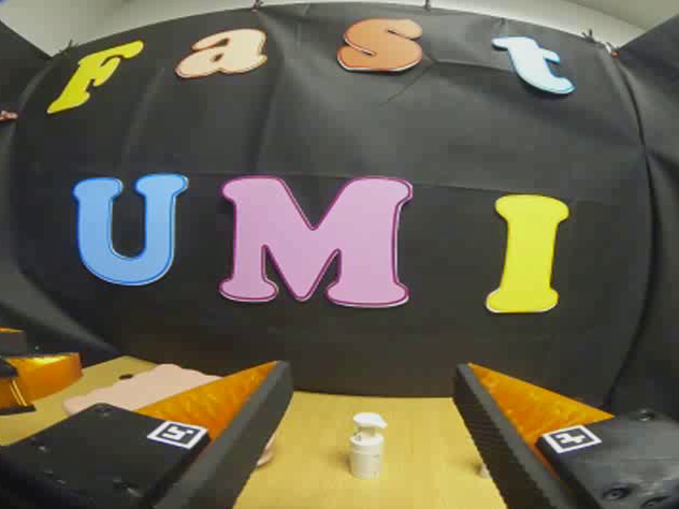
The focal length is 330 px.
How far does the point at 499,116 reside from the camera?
0.542 meters

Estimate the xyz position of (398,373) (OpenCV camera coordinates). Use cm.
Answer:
(11.6, 27.7, 62.1)

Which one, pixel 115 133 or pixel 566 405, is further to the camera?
pixel 115 133

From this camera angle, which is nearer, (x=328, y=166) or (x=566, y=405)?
(x=566, y=405)

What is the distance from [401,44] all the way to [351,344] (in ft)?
2.419

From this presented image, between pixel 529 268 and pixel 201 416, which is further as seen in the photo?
pixel 529 268

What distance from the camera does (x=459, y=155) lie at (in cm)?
55.9

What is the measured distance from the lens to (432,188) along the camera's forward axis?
0.570m

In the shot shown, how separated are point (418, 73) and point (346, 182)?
31.0cm

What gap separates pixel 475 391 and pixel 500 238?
1.744 feet

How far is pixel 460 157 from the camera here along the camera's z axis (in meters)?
0.559

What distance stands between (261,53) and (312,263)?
59.1 centimetres

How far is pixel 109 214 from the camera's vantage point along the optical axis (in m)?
0.590

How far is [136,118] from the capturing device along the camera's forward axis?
0.559 meters

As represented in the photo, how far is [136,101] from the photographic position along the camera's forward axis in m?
0.543

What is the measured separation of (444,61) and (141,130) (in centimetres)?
69.2

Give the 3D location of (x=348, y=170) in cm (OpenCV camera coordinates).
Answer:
(1.5, -17.6, 58.4)

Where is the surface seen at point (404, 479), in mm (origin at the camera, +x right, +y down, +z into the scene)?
(91, 410, 385)

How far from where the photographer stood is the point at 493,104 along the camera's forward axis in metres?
0.540

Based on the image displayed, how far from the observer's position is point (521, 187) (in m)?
0.550

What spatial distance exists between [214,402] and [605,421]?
134 millimetres
